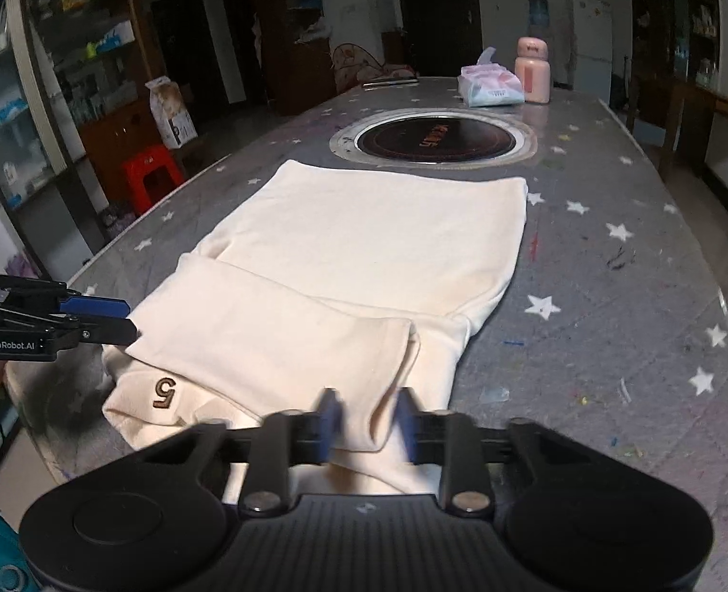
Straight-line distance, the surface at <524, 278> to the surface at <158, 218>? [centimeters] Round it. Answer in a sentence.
The Euclidean distance from the surface at <524, 278> to the surface at <158, 218> measures 44 cm.
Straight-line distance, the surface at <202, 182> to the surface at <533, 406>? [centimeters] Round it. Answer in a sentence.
The Euclidean distance from the surface at <202, 182> to the surface at <533, 406> measures 52 cm.
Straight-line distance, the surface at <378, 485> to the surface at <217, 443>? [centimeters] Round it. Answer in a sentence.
The Euclidean distance from the surface at <378, 485> to the surface at <217, 443> measures 10 cm.
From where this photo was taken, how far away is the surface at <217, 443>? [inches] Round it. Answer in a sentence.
From where the picture was taken, the surface at <217, 443> is about 3 in away.
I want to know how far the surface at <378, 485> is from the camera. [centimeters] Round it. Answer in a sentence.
In camera coordinates, the surface at <378, 485> has a depth of 14 cm.
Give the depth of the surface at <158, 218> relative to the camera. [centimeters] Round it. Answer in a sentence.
The surface at <158, 218> sits 41 cm from the camera.
